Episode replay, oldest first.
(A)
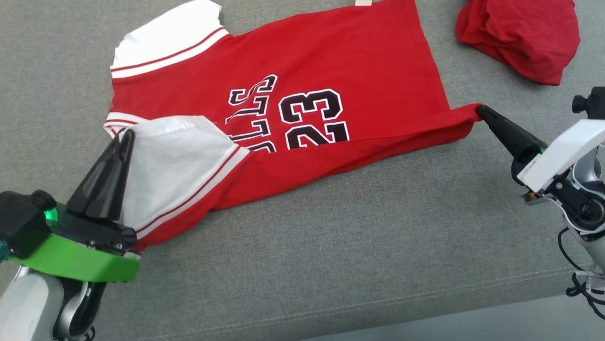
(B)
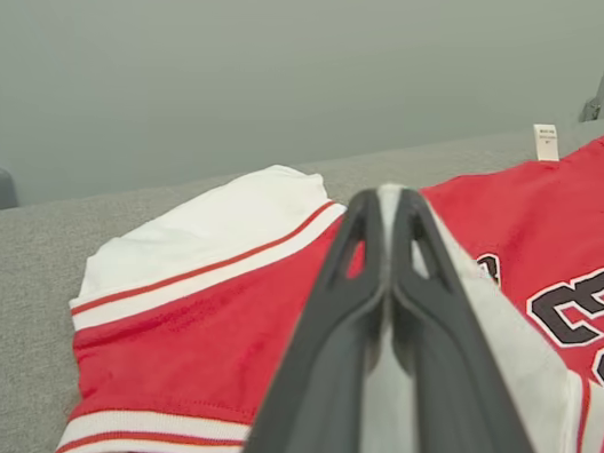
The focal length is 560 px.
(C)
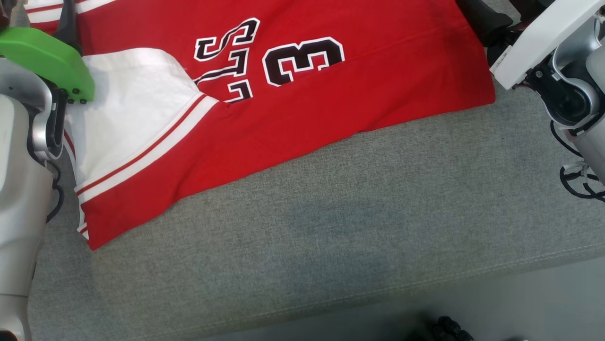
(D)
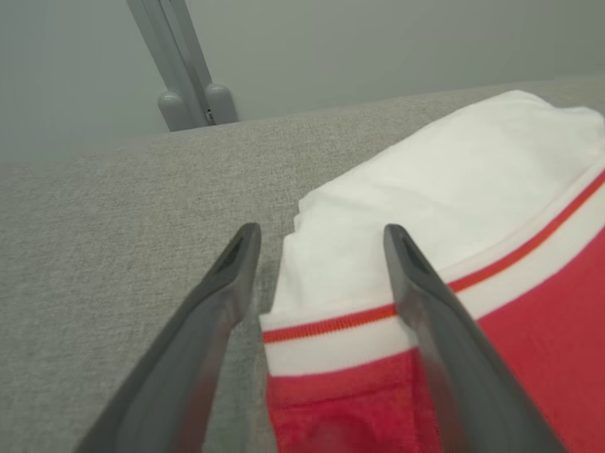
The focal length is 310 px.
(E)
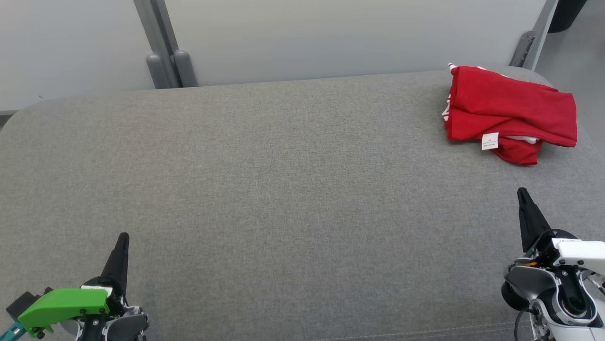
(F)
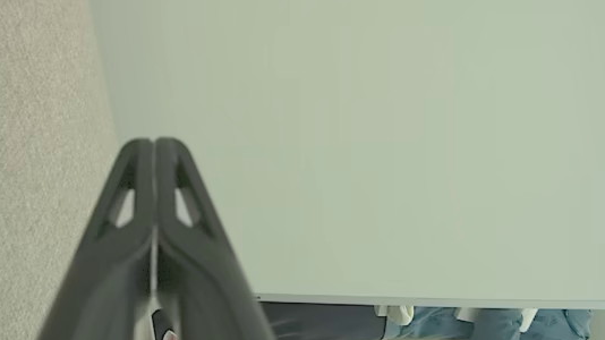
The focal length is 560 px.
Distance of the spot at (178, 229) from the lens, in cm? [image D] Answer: 13.0 cm.
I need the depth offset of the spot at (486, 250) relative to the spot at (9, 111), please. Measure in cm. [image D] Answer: -30.2 cm.
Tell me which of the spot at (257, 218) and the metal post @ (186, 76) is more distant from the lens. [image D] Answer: The metal post @ (186, 76).
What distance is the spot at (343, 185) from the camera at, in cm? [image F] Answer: 98.1 cm.
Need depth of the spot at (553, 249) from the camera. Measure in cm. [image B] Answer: 31.5 cm.
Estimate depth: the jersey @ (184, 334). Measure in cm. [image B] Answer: 25.5 cm.
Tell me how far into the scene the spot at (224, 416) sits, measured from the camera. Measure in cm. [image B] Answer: 22.1 cm.
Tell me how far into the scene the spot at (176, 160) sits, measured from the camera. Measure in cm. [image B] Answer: 70.6 cm.
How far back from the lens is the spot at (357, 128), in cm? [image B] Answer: 77.8 cm.
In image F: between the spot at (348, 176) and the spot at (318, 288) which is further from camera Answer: The spot at (318, 288).
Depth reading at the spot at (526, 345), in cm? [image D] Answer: 7.9 cm.
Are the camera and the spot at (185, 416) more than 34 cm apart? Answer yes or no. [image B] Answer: No.
